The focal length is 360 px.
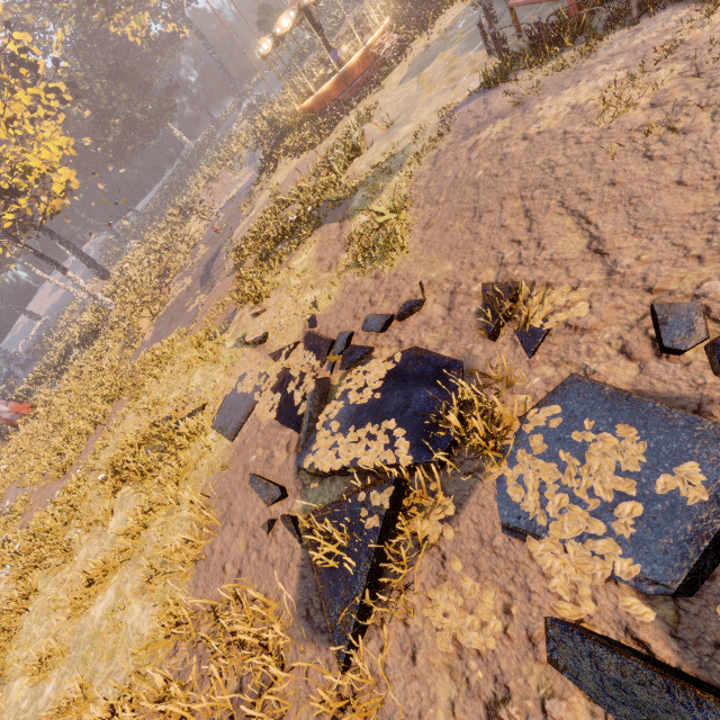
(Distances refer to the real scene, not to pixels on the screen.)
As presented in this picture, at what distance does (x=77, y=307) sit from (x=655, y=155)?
76376 millimetres

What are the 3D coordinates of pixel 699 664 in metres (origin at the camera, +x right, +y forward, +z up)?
(2.19, 2.32, -1.96)

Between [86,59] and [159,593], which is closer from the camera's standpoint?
[159,593]

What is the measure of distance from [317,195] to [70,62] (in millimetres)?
60776

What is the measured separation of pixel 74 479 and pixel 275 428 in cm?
731

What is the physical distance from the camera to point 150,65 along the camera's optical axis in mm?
58406

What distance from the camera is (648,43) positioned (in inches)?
236

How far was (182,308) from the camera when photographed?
1906 centimetres

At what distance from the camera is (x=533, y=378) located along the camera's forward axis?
13.7 ft

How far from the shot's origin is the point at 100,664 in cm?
598

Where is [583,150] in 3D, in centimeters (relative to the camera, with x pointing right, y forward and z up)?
(337, 544, 317)

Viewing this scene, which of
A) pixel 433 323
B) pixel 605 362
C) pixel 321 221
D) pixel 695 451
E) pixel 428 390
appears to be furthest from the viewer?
pixel 321 221

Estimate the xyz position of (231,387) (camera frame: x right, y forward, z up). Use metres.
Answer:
(-3.23, 9.02, -0.69)

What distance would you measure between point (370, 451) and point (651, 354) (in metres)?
3.23

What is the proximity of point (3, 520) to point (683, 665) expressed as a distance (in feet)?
59.0

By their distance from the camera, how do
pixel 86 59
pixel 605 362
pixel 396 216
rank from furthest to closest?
1. pixel 86 59
2. pixel 396 216
3. pixel 605 362

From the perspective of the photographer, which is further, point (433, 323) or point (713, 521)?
point (433, 323)

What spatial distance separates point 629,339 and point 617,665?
2.86 metres

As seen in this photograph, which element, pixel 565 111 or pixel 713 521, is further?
pixel 565 111

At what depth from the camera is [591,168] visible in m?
5.15

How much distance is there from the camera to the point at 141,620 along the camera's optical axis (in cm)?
599

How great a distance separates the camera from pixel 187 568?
5.98 metres

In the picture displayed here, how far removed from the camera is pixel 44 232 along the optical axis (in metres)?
35.8
